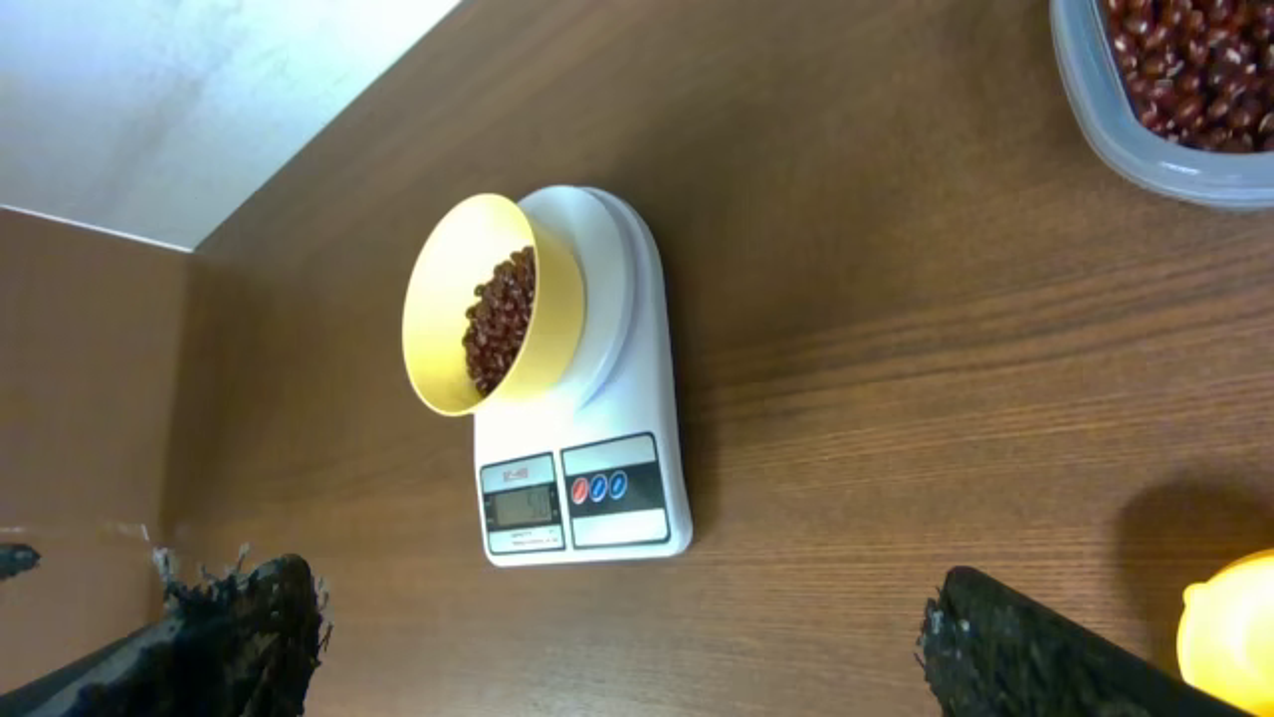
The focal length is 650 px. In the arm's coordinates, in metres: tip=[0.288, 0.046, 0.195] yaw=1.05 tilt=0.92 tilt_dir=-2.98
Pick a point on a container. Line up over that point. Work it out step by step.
Container: pixel (1205, 178)
Spot straight below the gripper: (969, 545)
Offset right in the picture ≈ 0.082 m
Offset up in the picture ≈ 0.097 m
Picture right, in the arm's axes = (cos(yaw), sin(yaw)) = (cos(1.05), sin(1.05)) = (0.498, 0.867)
Picture up, in the arm's axes = (-sin(yaw), cos(yaw)) = (-0.867, 0.498)
Move = offset right × picture right + offset up × picture up = 0.082 × (0.498, 0.867) + 0.097 × (-0.867, 0.498) = (-0.043, 0.119) m
New position = tip + move = (0.288, 0.046) + (-0.043, 0.119) = (0.245, 0.165) m
Length of the move = √((-0.043)² + 0.119²) = 0.127 m
Lined up before moving (within 0.02 m)? 0.127 ≥ 0.02, so no
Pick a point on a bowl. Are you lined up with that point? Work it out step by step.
Bowl: pixel (484, 230)
Spot straight below the gripper: (969, 545)
Offset right in the picture ≈ -0.223 m
Offset up in the picture ≈ 0.170 m
Picture right, in the arm's axes = (cos(yaw), sin(yaw)) = (cos(1.05), sin(1.05)) = (0.498, 0.867)
Picture up, in the arm's axes = (-sin(yaw), cos(yaw)) = (-0.867, 0.498)
Move = offset right × picture right + offset up × picture up = -0.223 × (0.498, 0.867) + 0.170 × (-0.867, 0.498) = (-0.258, -0.109) m
New position = tip + move = (0.288, 0.046) + (-0.258, -0.109) = (0.030, -0.063) m
Length of the move = √((-0.258)² + (-0.109)²) = 0.280 m
Lined up (within 0.02 m)? 0.280 ≥ 0.02, so no
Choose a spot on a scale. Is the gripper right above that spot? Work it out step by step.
Scale: pixel (578, 451)
Spot straight below the gripper: (969, 545)
Offset right in the picture ≈ -0.189 m
Offset up in the picture ≈ 0.045 m
Picture right, in the arm's axes = (cos(yaw), sin(yaw)) = (cos(1.05), sin(1.05)) = (0.498, 0.867)
Picture up, in the arm's axes = (-sin(yaw), cos(yaw)) = (-0.867, 0.498)
Move = offset right × picture right + offset up × picture up = -0.189 × (0.498, 0.867) + 0.045 × (-0.867, 0.498) = (-0.133, -0.141) m
New position = tip + move = (0.288, 0.046) + (-0.133, -0.141) = (0.155, -0.095) m
Length of the move = √((-0.133)² + (-0.141)²) = 0.194 m
Lined up (within 0.02 m)? 0.194 ≥ 0.02, so no
